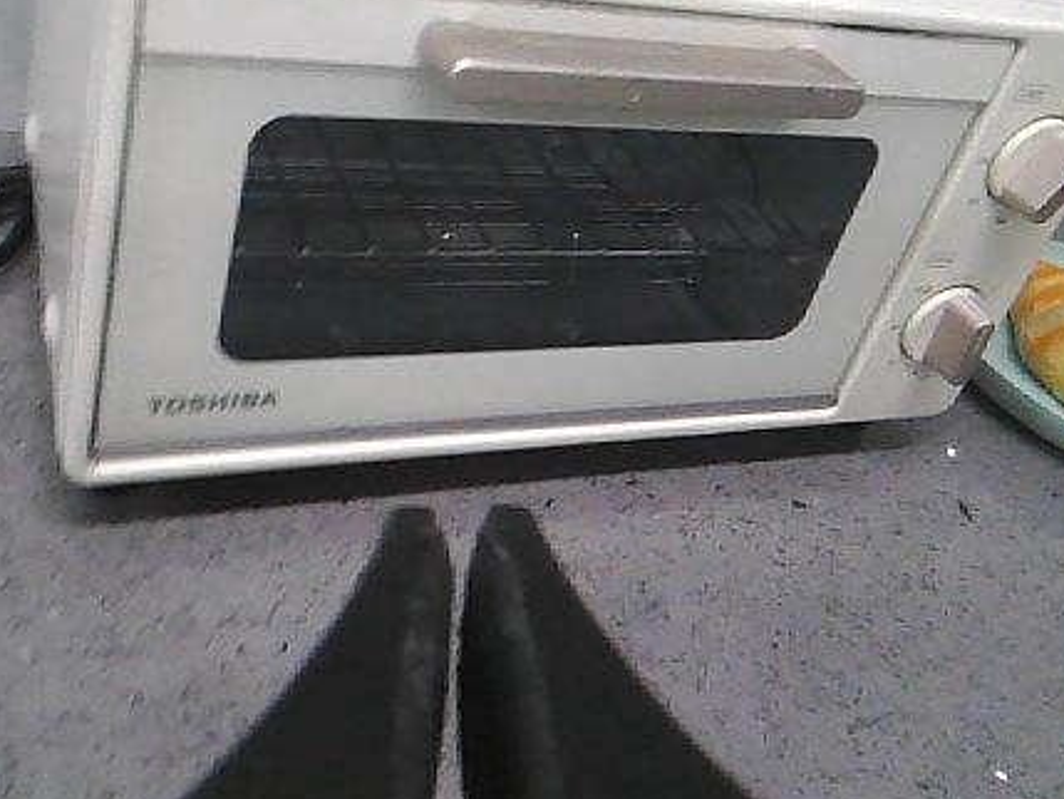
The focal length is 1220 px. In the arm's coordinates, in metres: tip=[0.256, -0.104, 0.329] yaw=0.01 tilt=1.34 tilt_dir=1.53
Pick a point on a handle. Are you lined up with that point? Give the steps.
Handle: pixel (638, 70)
Spot straight below the gripper: below the picture
Offset right in the picture ~ 0.061 m
Offset up in the picture ~ 0.230 m
Picture right, in the arm's axes = (cos(yaw), sin(yaw)) = (cos(0.01), sin(0.01)) = (1.000, 0.010)
Picture up, in the arm's axes = (-sin(yaw), cos(yaw)) = (-0.010, 1.000)
Move = offset right * picture right + offset up * picture up = 0.061 * (1.000, 0.010) + 0.230 * (-0.010, 1.000) = (0.059, 0.231) m
Goal = tip + move = (0.256, -0.104) + (0.059, 0.231) = (0.315, 0.127) m
Length of the move = sqrt(0.059**2 + 0.231**2) = 0.238 m
Lined up (within 0.02 m)? 0.238 >= 0.02, so no
